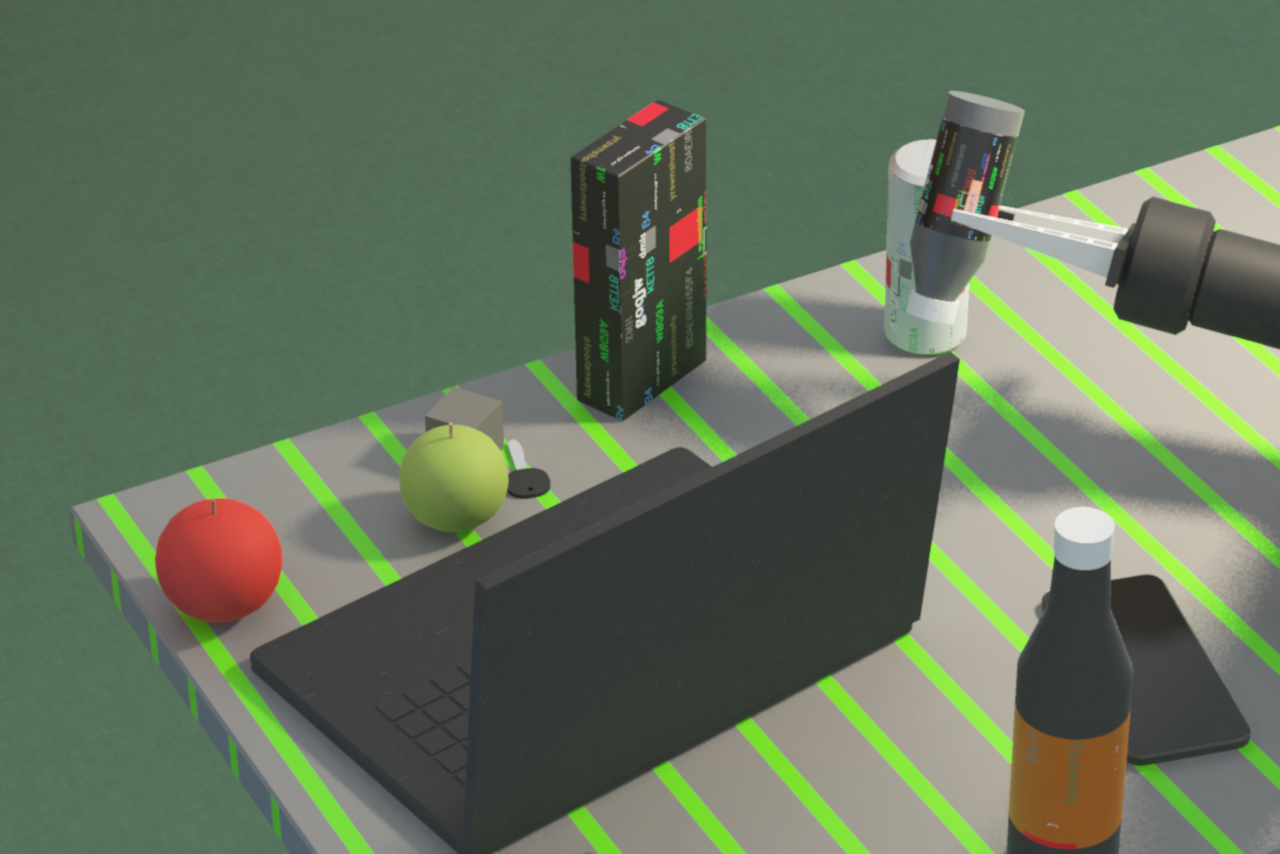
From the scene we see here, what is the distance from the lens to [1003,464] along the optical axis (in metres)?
2.380

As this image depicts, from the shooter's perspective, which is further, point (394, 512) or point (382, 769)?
point (394, 512)

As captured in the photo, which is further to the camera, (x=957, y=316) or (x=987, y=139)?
(x=957, y=316)

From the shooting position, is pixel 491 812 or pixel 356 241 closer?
pixel 491 812

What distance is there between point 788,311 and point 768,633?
418mm

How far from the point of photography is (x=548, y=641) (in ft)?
6.611

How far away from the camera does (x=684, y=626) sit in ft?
6.855

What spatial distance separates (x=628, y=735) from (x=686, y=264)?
0.403 meters

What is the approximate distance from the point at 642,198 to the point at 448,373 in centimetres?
179.4

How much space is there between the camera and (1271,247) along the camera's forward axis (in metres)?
2.300

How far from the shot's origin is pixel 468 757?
2.040m

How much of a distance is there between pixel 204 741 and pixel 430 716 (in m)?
1.502

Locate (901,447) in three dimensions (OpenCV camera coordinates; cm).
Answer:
(14.4, 1.1, 212.7)

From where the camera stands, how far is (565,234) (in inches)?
171.00

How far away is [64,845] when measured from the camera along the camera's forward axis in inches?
138.75

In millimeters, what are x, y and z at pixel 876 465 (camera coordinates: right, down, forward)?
(130, 21, 2121)

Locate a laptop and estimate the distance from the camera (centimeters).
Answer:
(630, 618), 205.2 centimeters

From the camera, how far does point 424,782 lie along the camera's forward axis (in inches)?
83.78
